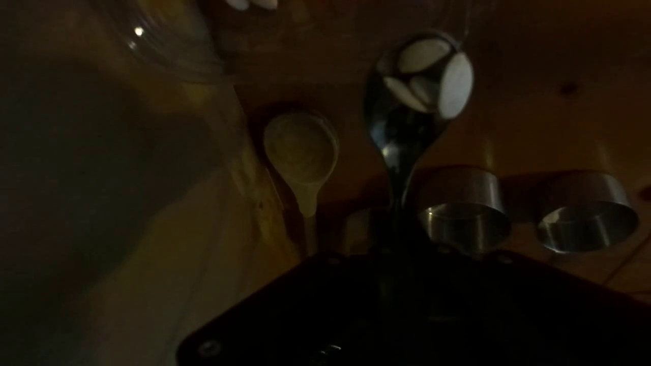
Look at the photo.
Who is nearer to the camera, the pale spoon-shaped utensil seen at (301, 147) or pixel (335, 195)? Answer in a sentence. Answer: Of the pale spoon-shaped utensil seen at (301, 147) and pixel (335, 195), the camera is closer to the pale spoon-shaped utensil seen at (301, 147).
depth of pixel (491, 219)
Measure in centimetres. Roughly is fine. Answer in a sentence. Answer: The range from the camera to pixel (491, 219) is 28cm.
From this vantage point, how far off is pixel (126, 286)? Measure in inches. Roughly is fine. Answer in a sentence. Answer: Seen from the camera, pixel (126, 286) lies at a depth of 6in.
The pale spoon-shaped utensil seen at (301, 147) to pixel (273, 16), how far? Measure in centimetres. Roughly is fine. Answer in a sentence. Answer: Going straight from the pale spoon-shaped utensil seen at (301, 147) to pixel (273, 16) covers 9cm.
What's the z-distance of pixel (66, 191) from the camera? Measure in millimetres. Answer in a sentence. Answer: In this image, the depth of pixel (66, 191) is roughly 132mm.
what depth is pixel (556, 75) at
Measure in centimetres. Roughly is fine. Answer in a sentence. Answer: The camera sees pixel (556, 75) at a depth of 20cm.
